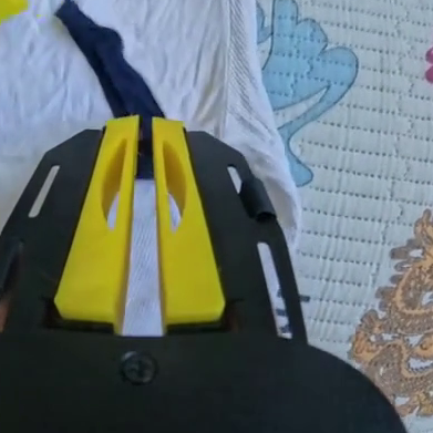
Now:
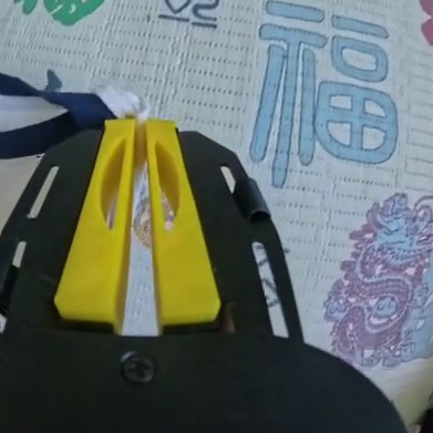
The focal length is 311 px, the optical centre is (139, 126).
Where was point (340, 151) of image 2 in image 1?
out of view
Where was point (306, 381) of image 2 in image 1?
on the gripper
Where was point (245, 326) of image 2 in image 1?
on the gripper
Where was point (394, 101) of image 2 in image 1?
out of view
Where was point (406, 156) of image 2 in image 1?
out of view
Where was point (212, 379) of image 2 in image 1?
on the gripper
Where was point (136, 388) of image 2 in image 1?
on the gripper
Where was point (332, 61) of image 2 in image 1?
out of view
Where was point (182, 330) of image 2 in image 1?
on the gripper
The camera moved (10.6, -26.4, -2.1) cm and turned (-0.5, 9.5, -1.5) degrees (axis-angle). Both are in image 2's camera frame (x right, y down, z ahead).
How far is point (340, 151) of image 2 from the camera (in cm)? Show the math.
Match in image 1: out of view, so can't triangulate
Estimated depth ~ 22.0 cm
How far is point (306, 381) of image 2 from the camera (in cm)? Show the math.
Match in image 1: it moves with the camera, so can't triangulate
Estimated depth ~ 3.9 cm
